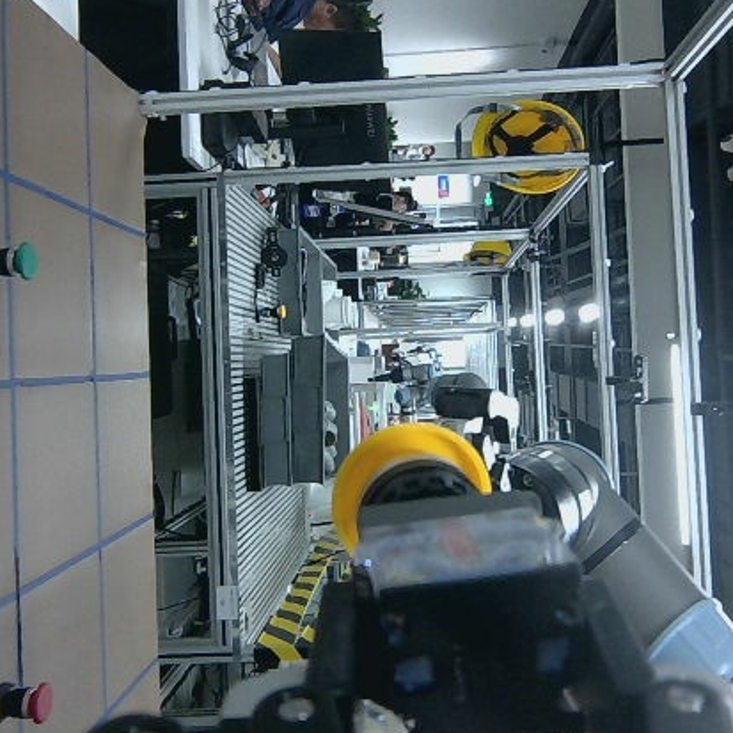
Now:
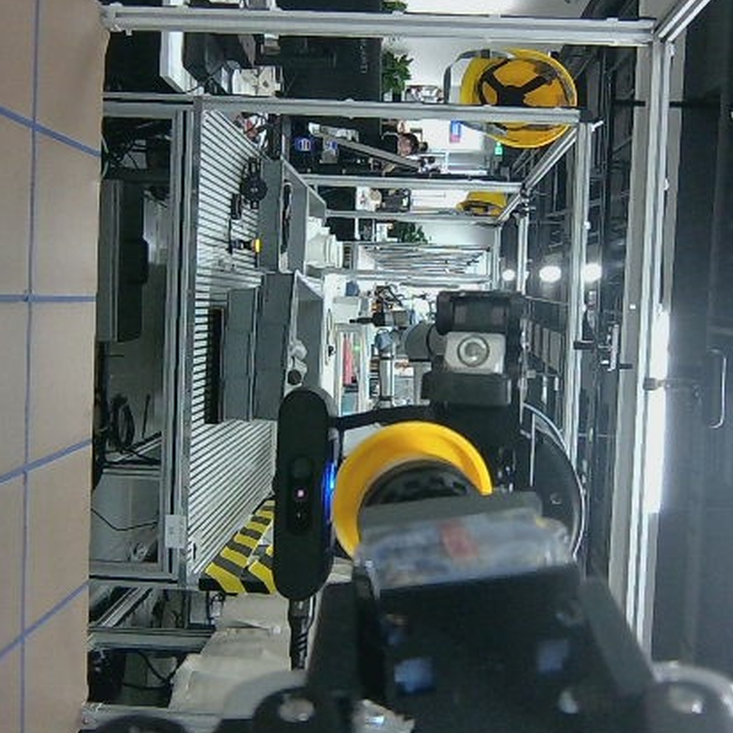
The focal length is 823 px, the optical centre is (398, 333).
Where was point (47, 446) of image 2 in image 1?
[117, 522]
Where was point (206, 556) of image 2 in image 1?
[257, 625]
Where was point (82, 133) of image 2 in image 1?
[129, 217]
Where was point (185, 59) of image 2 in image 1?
[204, 139]
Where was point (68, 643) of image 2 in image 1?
hidden
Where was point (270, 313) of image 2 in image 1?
[303, 376]
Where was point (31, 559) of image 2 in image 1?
[110, 636]
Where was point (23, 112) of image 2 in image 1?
[81, 201]
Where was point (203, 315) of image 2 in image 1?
[238, 383]
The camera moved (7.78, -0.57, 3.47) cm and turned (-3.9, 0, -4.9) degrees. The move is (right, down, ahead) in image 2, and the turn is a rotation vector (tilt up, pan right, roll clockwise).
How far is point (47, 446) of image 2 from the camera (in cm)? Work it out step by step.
In image 1: (117, 522)
Lens distortion: small
With the camera's turn undone = (117, 522) rotated by (3.9, 0, 4.9) degrees = (108, 440)
Shift in x = 108 - 47 = 61 px
Pixels from centre = 108 - 398 = -290 px
Depth = (focal length · move right - pixels from centre · move ahead) / shift = (823 · 7.78 - (-290) · 3.47) / 61 = (6402.94 - (-1006.3)) / 61 = 7409.24 / 61 = 121.5 cm
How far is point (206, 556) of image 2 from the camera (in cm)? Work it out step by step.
In image 1: (257, 625)
Lens distortion: small
With the camera's turn undone = (257, 625) rotated by (3.9, 0, 4.9) degrees = (238, 551)
Shift in x = 238 - 206 = 32 px
Pixels from centre = 238 - 398 = -160 px
Depth = (focal length · move right - pixels from centre · move ahead) / shift = (823 · 7.78 - (-160) · 3.47) / 32 = (6402.94 - (-555.2)) / 32 = 6958.14 / 32 = 217.4 cm
